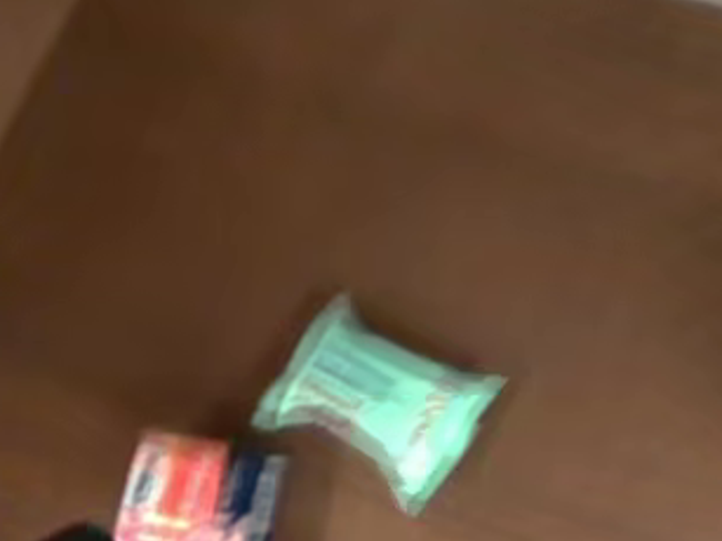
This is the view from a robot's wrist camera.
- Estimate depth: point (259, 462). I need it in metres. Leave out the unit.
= 0.470
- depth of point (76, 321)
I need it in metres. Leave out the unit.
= 0.567
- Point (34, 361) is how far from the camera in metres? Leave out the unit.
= 0.565
